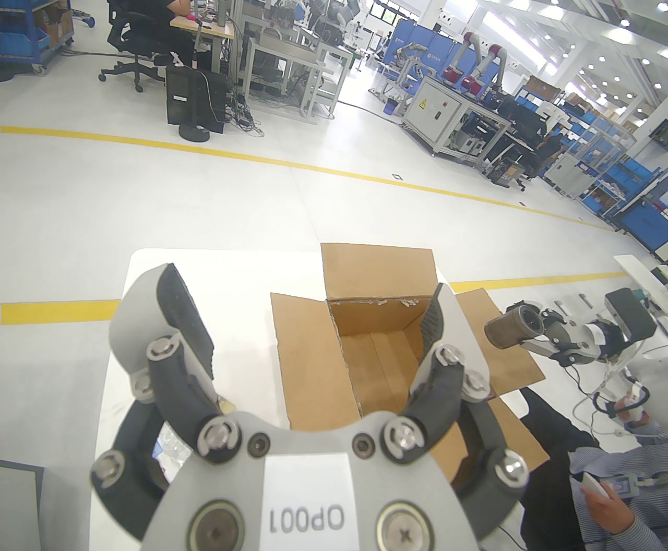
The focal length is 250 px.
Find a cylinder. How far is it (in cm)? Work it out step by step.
Pixel: (520, 324)
Endpoints: (507, 312), (520, 342)
Apparent size = sqrt((520 - 507)^2 + (342 - 312)^2) = 33 px
Physical size ≈ 5.0 cm
Distance from the camera = focal length * physical size / apparent size = 250 * 5.0 / 33 = 37.9 cm
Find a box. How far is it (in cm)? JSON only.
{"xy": [325, 364], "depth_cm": 37.9}
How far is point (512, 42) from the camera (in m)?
5.776
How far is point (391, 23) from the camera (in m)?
5.730
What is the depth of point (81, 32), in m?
2.846
